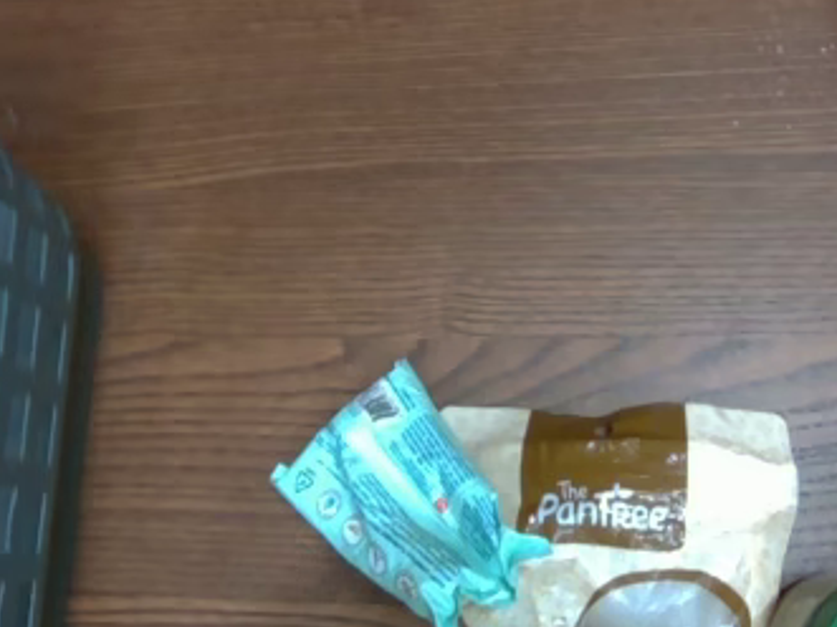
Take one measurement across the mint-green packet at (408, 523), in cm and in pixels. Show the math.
Physical size: about 6.1 cm
Opposite edges: (359, 568), (472, 467)
Size in pixels = sqrt((472 - 359)^2 + (568 - 467)^2) = 152 px
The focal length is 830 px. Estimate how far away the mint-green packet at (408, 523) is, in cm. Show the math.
Distance = focal length * physical size / size in pixels = 830 * 6.1 / 152 = 33.3 cm
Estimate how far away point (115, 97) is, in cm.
42.8
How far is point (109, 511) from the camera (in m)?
0.38
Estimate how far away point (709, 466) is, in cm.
33.7
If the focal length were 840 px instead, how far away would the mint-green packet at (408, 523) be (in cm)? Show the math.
Distance = focal length * physical size / size in pixels = 840 * 6.1 / 152 = 33.7 cm
